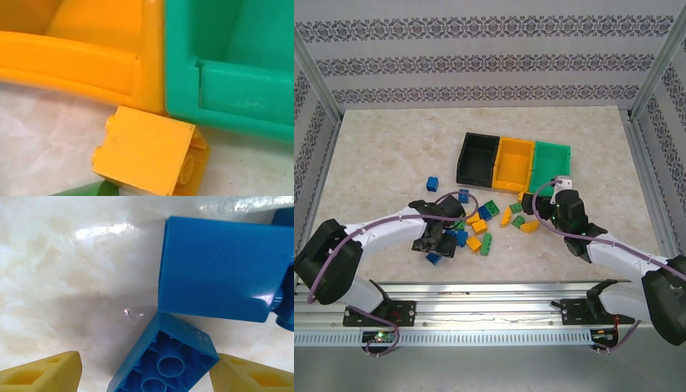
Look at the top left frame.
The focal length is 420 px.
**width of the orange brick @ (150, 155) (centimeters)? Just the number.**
3.2

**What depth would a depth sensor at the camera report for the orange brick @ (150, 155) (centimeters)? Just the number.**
17.3

